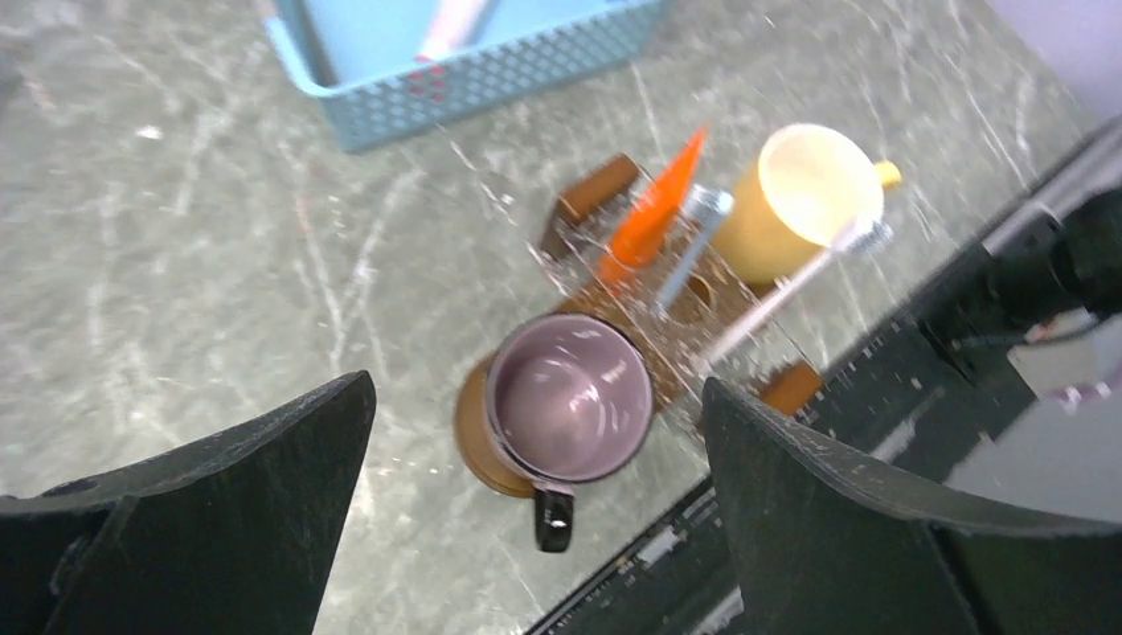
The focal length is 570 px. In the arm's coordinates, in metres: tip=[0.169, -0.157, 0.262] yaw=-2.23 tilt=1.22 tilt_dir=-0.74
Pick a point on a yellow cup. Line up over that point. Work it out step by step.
Yellow cup: at (811, 185)
Spot straight below the gripper: (477, 459)
Offset right in the picture ≈ 0.207 m
Offset up in the picture ≈ 0.178 m
Picture right, in the arm's axes = (cos(yaw), sin(yaw)) = (cos(-2.23), sin(-2.23)) = (-0.612, -0.790)
Picture up, in the arm's axes = (-sin(yaw), cos(yaw)) = (0.790, -0.612)
Move = offset right × picture right + offset up × picture up = 0.207 × (-0.612, -0.790) + 0.178 × (0.790, -0.612) = (0.014, -0.272) m
Target = tip + move = (0.169, -0.157) + (0.014, -0.272) = (0.183, -0.429) m
Distance to move = √(0.014² + (-0.272)²) = 0.272 m
Lined up before moving (within 0.02 m)? 0.272 ≥ 0.02, so no
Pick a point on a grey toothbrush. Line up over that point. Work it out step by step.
Grey toothbrush: at (707, 208)
Spot straight below the gripper: (477, 459)
Offset right in the picture ≈ 0.078 m
Offset up in the picture ≈ 0.089 m
Picture right, in the arm's axes = (cos(yaw), sin(yaw)) = (cos(-2.23), sin(-2.23)) = (-0.612, -0.790)
Picture up, in the arm's axes = (-sin(yaw), cos(yaw)) = (0.790, -0.612)
Move = offset right × picture right + offset up × picture up = 0.078 × (-0.612, -0.790) + 0.089 × (0.790, -0.612) = (0.023, -0.116) m
Target = tip + move = (0.169, -0.157) + (0.023, -0.116) = (0.192, -0.273) m
Distance to move = √(0.023² + (-0.116)²) = 0.118 m
Lined up before moving (within 0.02 m)? 0.118 ≥ 0.02, so no
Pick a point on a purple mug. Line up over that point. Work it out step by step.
Purple mug: at (570, 390)
Spot straight below the gripper: (477, 459)
Offset right in the picture ≈ 0.058 m
Offset up in the picture ≈ 0.045 m
Picture right, in the arm's axes = (cos(yaw), sin(yaw)) = (cos(-2.23), sin(-2.23)) = (-0.612, -0.790)
Picture up, in the arm's axes = (-sin(yaw), cos(yaw)) = (0.790, -0.612)
Move = offset right × picture right + offset up × picture up = 0.058 × (-0.612, -0.790) + 0.045 × (0.790, -0.612) = (0.000, -0.073) m
Target = tip + move = (0.169, -0.157) + (0.000, -0.073) = (0.169, -0.230) m
Distance to move = √(0.000² + (-0.073)²) = 0.073 m
Lined up before moving (within 0.02 m)? 0.073 ≥ 0.02, so no
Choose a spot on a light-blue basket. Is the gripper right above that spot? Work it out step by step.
Light-blue basket: at (547, 42)
Spot straight below the gripper: (477, 459)
Offset right in the picture ≈ 0.031 m
Offset up in the picture ≈ 0.292 m
Picture right, in the arm's axes = (cos(yaw), sin(yaw)) = (cos(-2.23), sin(-2.23)) = (-0.612, -0.790)
Picture up, in the arm's axes = (-sin(yaw), cos(yaw)) = (0.790, -0.612)
Move = offset right × picture right + offset up × picture up = 0.031 × (-0.612, -0.790) + 0.292 × (0.790, -0.612) = (0.212, -0.203) m
Target = tip + move = (0.169, -0.157) + (0.212, -0.203) = (0.381, -0.360) m
Distance to move = √(0.212² + (-0.203)²) = 0.294 m
Lined up (within 0.02 m)? 0.294 ≥ 0.02, so no
